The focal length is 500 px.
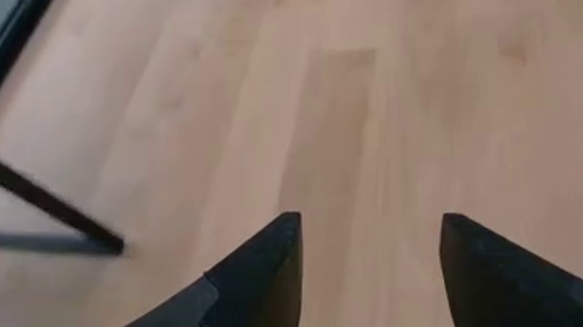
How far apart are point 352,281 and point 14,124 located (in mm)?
330

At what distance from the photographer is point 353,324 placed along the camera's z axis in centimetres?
24.1

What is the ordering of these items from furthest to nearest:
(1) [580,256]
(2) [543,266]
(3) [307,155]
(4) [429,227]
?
(3) [307,155] > (4) [429,227] > (1) [580,256] > (2) [543,266]

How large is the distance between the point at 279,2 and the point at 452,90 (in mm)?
168

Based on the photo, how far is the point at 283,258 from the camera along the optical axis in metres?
0.084

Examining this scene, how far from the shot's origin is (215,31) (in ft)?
1.319

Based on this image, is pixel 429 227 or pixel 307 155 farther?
pixel 307 155

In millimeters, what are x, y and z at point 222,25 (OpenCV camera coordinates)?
(-54, -111, 403)

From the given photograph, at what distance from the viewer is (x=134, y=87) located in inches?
15.75

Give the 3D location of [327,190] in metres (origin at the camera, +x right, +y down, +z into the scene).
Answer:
(0.021, 0.015, 0.287)

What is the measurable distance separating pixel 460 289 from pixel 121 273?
0.848ft

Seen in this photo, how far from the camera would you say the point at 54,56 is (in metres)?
0.466

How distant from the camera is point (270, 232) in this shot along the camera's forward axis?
3.81 inches

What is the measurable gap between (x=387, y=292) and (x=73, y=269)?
20.1 cm

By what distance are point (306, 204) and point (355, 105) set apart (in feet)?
0.236

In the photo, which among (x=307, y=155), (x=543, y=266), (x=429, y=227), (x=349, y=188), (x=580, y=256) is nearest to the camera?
(x=543, y=266)

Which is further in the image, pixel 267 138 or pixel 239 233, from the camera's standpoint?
pixel 267 138

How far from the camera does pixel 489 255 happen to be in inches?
3.18

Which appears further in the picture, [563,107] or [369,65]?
[369,65]

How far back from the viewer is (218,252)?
0.955 feet

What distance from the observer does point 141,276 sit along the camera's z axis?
0.301 m

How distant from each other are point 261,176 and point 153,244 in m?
0.077

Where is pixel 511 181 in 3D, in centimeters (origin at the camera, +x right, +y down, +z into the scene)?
(11.3, 0.9, 25.0)
